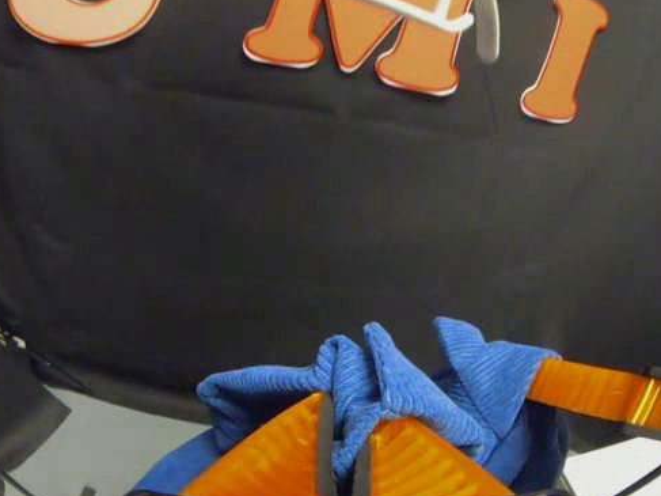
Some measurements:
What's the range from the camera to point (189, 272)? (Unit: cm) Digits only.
63.3

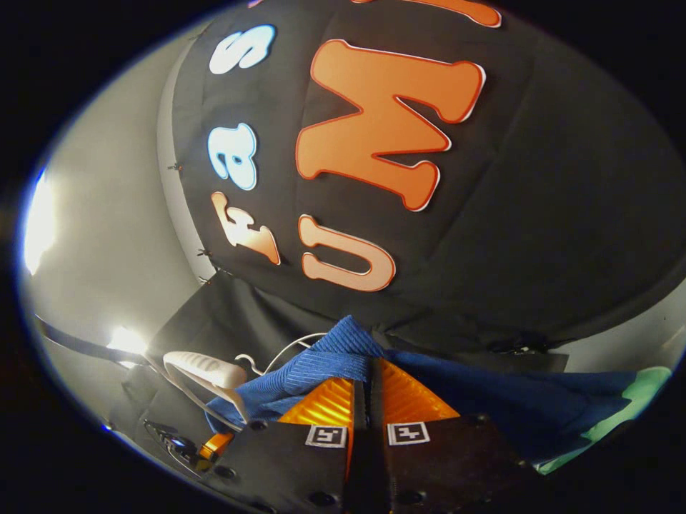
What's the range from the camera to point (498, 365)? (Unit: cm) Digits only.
77.5

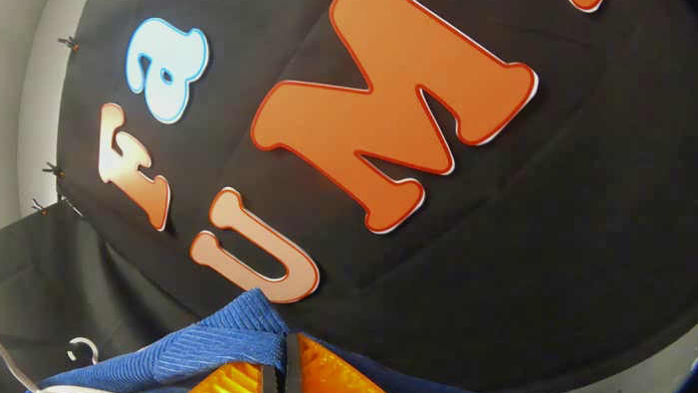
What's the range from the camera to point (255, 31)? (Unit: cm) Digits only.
43.7

